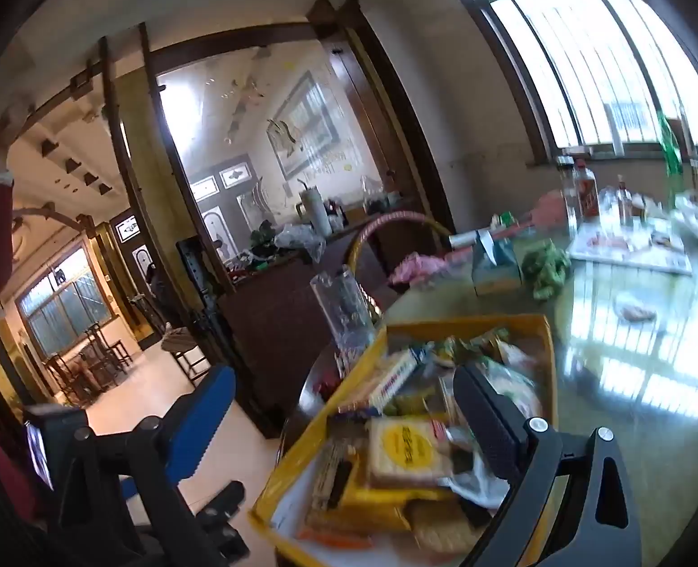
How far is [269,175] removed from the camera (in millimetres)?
1616

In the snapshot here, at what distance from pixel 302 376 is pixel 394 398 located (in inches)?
43.95

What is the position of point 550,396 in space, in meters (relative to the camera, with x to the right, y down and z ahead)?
(0.177, 0.097, 0.181)

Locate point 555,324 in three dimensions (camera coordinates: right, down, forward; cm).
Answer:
(26.1, 5.0, 27.6)

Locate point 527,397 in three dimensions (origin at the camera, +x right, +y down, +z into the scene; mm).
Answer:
(155, 97, 187)

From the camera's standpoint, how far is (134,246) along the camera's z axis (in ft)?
9.399

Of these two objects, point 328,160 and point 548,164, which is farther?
point 328,160

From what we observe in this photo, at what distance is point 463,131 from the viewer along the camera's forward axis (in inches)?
61.57

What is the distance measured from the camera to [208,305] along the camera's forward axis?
1.164 m

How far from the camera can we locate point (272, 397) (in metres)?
1.268

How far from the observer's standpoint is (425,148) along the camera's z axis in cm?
163.9

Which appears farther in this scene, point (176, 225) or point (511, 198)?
point (511, 198)

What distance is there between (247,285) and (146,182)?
0.708m

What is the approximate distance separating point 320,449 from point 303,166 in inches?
67.83

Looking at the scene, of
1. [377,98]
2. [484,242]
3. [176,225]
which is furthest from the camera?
[377,98]

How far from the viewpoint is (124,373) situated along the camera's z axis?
3.209 meters

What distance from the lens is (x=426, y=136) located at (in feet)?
5.933

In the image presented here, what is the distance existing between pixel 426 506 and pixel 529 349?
201 mm

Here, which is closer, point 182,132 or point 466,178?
point 182,132

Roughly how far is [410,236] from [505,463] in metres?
1.639

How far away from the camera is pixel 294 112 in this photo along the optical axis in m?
1.707

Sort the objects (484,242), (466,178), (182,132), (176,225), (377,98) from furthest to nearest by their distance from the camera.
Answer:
(466,178) → (377,98) → (182,132) → (176,225) → (484,242)

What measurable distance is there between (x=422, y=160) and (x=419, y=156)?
38 millimetres
